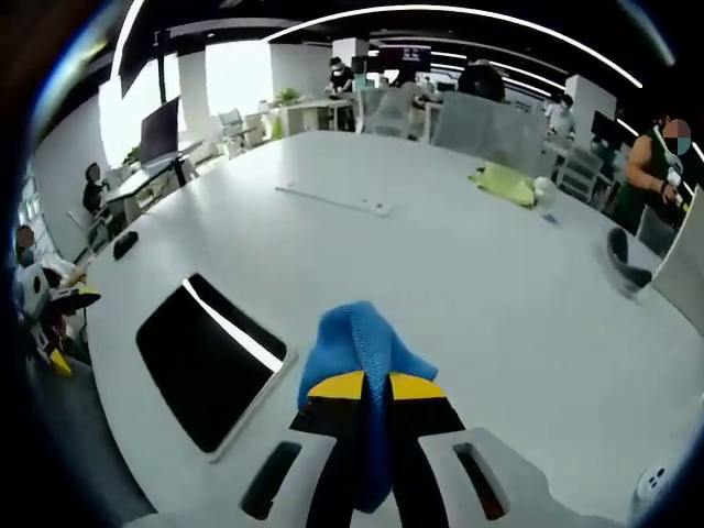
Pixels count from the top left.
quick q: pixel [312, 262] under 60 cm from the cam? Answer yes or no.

Yes.

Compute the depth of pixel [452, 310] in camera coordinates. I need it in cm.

26.7 cm.

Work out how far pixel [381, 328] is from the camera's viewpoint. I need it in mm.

124 mm.

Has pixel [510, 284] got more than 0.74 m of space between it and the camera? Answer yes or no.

No.

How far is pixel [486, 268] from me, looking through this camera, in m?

0.320 m.

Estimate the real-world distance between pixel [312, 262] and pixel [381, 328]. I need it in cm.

22.1 cm.

